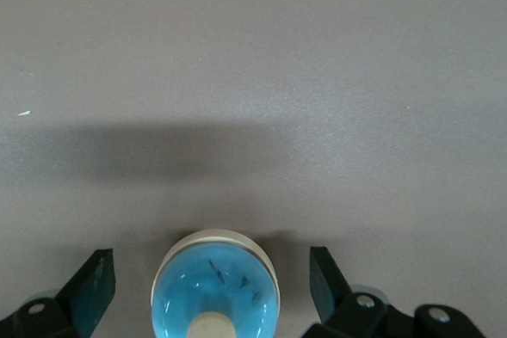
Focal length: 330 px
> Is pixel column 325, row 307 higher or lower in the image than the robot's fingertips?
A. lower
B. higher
A. lower
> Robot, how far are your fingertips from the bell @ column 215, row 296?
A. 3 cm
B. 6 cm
A. 3 cm
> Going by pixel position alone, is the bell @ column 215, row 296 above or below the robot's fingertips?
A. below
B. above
A. below
